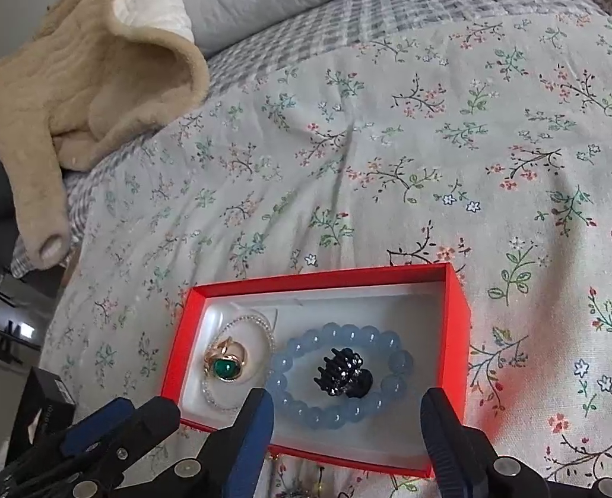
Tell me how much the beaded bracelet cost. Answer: I can't tell what the bracelet cost from a photo.
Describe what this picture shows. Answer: An open red box with a white interior sits on a floral bedspread, holding a pale blue beaded bracelet, a small black claw-like clip, a thin string of pale beads and a gold ring with a green stone, with a fuzzy beige garment at the upper left and dark gripper fingers at the bottom.
Distance from camera to the floral bedspread at (568, 213): does it exceed 40 centimetres? Answer: No
